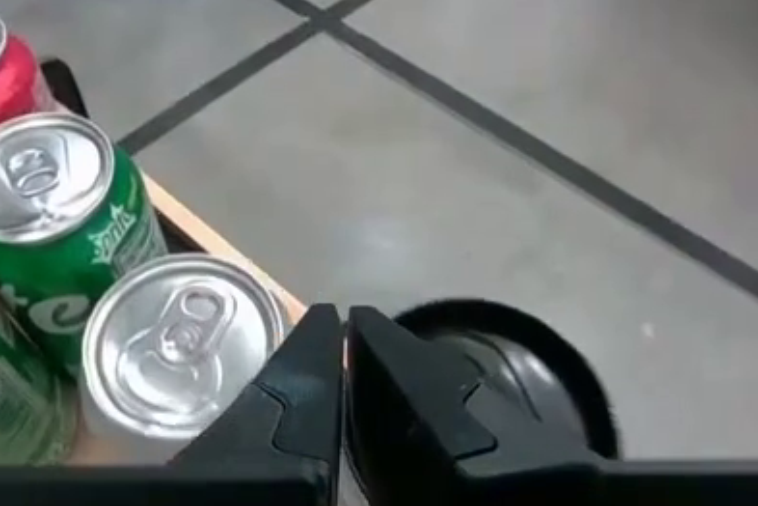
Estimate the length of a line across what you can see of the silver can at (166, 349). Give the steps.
Real size ≈ 5.8 cm
Edge pixels: (96, 430), (238, 267)
Apparent size = sqrt((238 - 96)^2 + (430 - 267)^2) = 216 px
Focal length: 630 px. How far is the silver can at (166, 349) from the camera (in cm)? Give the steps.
Depth = focal length * real size / apparent size = 630 * 5.8 / 216 = 16.9 cm
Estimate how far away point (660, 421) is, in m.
1.246
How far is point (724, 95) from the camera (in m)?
1.737
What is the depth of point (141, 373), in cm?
16.5
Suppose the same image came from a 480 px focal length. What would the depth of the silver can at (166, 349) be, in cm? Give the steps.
Depth = focal length * real size / apparent size = 480 * 5.8 / 216 = 12.9 cm
